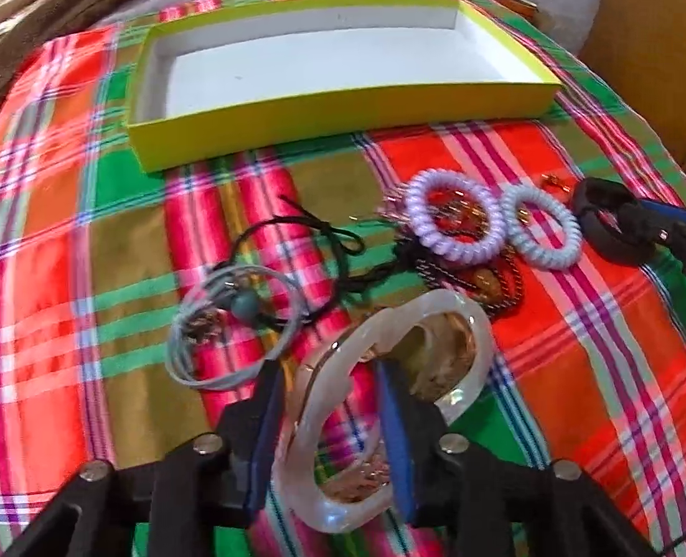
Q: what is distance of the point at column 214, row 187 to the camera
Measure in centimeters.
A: It's about 18.1 cm away.
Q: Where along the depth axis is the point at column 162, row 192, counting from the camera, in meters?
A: It's 0.180 m away.
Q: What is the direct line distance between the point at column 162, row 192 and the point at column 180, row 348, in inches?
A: Close to 3.5 in.
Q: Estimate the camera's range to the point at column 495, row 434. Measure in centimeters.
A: Somewhere near 13.3 cm.
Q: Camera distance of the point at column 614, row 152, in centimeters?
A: Roughly 23.4 cm from the viewpoint.
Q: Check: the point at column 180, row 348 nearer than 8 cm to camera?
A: No
